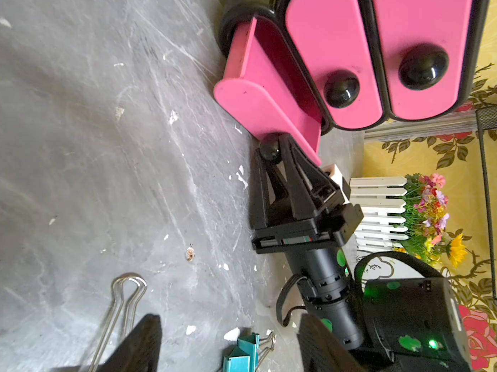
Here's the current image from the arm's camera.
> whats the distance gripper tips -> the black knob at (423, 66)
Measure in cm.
21.8 centimeters
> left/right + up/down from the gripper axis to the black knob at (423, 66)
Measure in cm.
right 14.7 centimeters, then up 8.7 centimeters
